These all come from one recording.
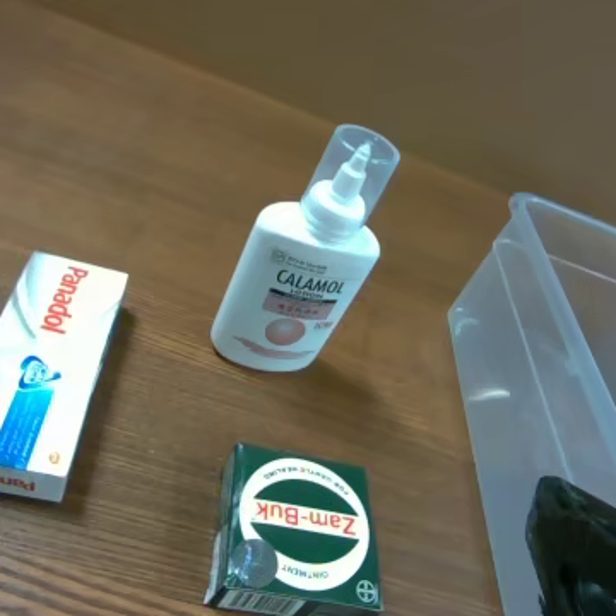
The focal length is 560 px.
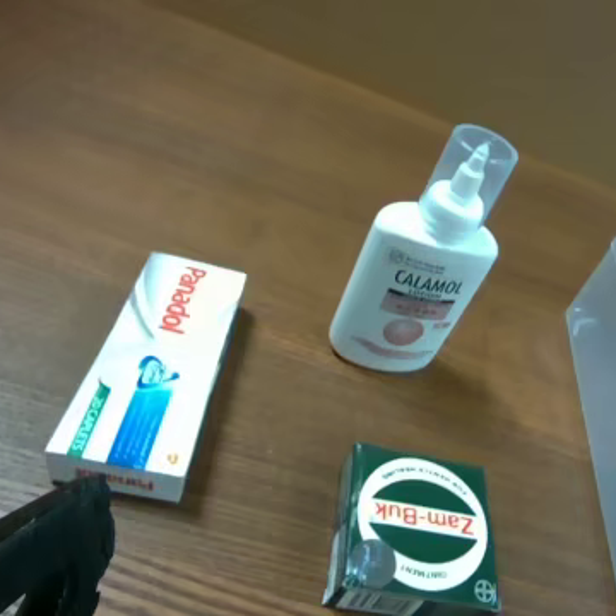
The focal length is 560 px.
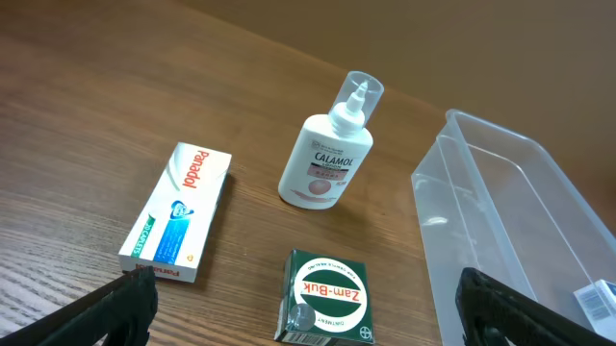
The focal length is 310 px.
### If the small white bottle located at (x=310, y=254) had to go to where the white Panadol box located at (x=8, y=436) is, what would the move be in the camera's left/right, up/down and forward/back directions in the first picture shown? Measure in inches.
left: 4.7 inches / down: 2.9 inches / back: 1.5 inches

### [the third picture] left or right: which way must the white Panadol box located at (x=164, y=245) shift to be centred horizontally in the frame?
right

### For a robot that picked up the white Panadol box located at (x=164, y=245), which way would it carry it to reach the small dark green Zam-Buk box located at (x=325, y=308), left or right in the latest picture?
right

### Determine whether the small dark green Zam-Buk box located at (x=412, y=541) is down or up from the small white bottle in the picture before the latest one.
down

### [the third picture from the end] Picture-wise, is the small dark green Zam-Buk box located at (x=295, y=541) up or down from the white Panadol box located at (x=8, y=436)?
down

